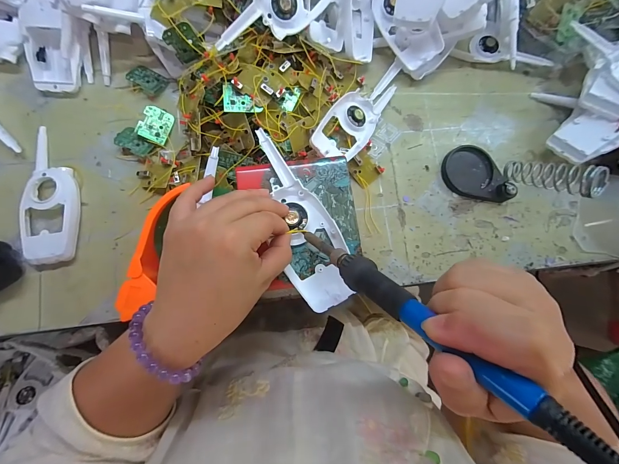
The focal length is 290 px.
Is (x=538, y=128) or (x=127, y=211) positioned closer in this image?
(x=127, y=211)

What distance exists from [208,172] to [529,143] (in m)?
0.427

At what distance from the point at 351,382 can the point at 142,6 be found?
1.560 feet

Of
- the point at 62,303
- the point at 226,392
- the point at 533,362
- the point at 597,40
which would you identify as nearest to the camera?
the point at 533,362

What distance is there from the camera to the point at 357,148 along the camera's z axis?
35.5cm

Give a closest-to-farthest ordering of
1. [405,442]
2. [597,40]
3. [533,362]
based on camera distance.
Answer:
1. [533,362]
2. [405,442]
3. [597,40]

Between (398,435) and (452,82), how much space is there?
0.431 meters

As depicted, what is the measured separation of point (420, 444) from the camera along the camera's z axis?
0.743 ft

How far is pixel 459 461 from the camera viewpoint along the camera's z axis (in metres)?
0.223

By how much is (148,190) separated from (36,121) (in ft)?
0.547

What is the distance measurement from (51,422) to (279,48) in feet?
1.306

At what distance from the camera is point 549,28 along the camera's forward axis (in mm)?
384

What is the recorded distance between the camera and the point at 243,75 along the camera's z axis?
31.0 centimetres

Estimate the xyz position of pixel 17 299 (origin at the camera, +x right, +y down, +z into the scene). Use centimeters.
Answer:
(-33.0, 7.6, 31.9)

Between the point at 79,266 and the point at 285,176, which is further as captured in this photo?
the point at 79,266

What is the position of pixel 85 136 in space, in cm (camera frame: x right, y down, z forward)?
(-27.8, -11.9, 35.0)

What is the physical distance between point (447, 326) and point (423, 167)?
30.1 cm

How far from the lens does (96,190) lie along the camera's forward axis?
0.344 meters

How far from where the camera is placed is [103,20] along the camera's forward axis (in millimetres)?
327

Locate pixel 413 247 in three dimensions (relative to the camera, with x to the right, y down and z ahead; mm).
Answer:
(131, 19, 367)

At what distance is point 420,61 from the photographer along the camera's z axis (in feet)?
1.244

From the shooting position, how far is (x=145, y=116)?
34.6cm
